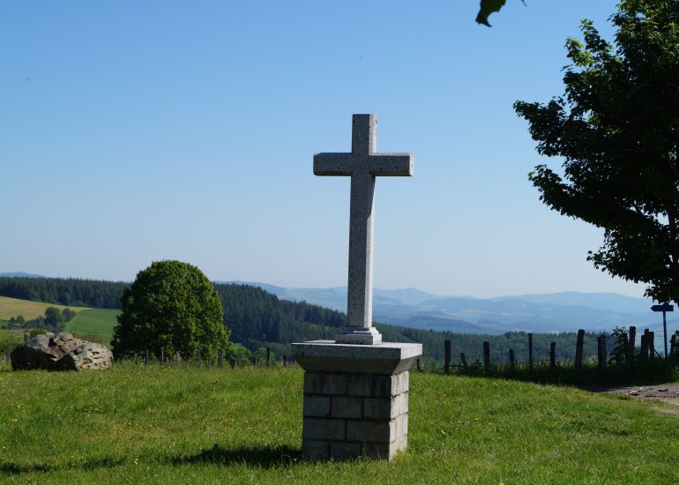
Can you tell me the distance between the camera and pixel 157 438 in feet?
40.0

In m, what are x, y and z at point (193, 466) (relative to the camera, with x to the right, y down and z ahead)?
(-1.83, 2.81, 9.65)

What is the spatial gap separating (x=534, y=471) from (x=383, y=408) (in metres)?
2.02

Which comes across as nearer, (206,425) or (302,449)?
(302,449)

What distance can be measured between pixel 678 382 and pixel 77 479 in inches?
757

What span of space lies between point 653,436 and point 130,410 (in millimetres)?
9600

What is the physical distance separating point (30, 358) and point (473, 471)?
1935 centimetres

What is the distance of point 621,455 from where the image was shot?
35.9 feet

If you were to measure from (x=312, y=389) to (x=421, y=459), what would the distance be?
5.72 feet

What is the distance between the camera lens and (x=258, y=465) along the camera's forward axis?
32.0 feet

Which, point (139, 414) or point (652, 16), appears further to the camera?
point (652, 16)

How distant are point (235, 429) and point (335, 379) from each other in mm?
3929

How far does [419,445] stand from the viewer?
1140 centimetres

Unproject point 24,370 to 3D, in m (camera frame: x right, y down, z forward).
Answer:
(-9.98, 4.06, 24.31)

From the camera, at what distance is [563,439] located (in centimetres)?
1230

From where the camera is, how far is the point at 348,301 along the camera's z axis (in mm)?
9773

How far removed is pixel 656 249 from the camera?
2348 cm

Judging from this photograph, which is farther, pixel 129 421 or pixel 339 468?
pixel 129 421

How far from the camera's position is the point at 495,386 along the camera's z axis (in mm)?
18078

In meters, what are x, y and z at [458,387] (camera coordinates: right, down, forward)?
(2.77, 3.36, 17.81)

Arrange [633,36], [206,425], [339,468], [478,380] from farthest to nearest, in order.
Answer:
[633,36], [478,380], [206,425], [339,468]

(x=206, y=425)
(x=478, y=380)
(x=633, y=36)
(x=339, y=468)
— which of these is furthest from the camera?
(x=633, y=36)

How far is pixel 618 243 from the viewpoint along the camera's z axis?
2438cm
